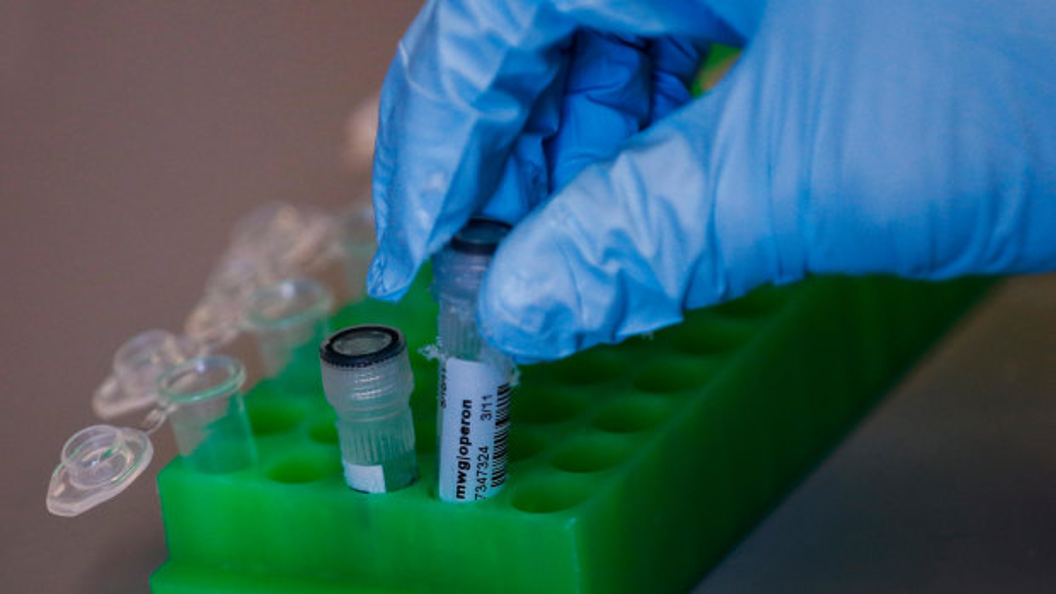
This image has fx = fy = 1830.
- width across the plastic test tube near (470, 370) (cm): 1.0
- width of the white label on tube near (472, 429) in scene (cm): 0.9
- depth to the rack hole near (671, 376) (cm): 27.8
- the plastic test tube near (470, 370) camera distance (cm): 24.2
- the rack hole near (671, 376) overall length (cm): 1.2
